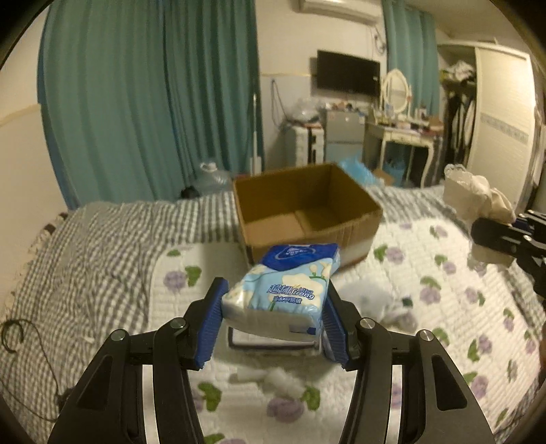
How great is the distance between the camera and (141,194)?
1.268 metres

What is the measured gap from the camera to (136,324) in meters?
0.259

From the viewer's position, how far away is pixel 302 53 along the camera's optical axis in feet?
4.898

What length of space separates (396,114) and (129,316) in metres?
2.580

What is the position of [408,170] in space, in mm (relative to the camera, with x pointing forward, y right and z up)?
(2148, 1712, 735)

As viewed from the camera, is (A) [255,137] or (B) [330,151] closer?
(B) [330,151]

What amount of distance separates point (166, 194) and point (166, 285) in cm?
159.3

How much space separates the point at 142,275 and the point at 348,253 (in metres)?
0.374

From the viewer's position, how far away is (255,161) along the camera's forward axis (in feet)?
6.667

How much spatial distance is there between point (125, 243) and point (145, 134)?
128.9cm

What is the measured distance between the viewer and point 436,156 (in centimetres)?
174.5

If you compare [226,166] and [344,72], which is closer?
[344,72]

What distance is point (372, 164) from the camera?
2.064 metres

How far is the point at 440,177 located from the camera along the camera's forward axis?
1897 millimetres

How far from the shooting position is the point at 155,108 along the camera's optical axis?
1.363 metres

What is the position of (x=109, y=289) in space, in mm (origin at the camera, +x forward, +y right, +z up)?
(286, -291, -107)

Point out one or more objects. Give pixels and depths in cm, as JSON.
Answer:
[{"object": "bed", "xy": [113, 239], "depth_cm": 41.7}, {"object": "box", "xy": [307, 208], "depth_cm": 47.7}, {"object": "tissue pack", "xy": [283, 293], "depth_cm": 8.9}]

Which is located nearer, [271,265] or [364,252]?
[271,265]
